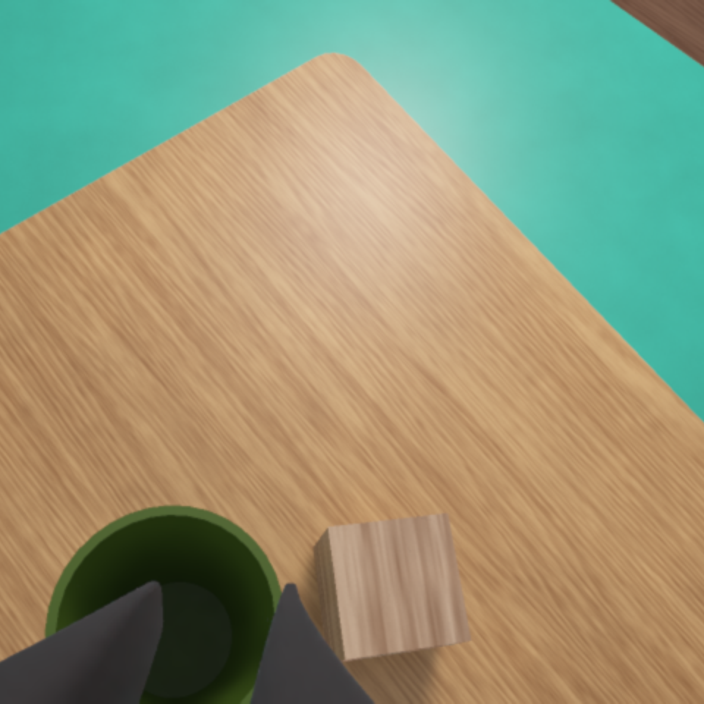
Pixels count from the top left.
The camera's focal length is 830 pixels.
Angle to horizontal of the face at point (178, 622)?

approximately 0 deg

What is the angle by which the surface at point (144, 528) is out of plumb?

approximately 7 deg

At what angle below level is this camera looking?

approximately 66 deg

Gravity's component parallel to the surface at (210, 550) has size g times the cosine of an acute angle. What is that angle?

approximately 7 deg

